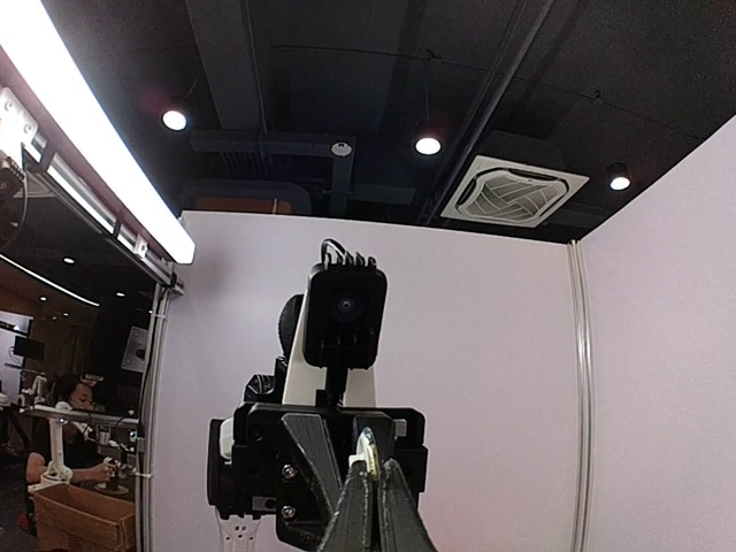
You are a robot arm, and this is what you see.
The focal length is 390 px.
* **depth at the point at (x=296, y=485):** 0.158 m.
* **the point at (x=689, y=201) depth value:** 0.574 m.
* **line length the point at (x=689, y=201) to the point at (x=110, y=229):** 1.010 m.
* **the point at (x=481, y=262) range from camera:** 0.943 m.
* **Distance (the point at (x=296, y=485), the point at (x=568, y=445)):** 0.905 m.
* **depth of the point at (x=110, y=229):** 0.499 m.
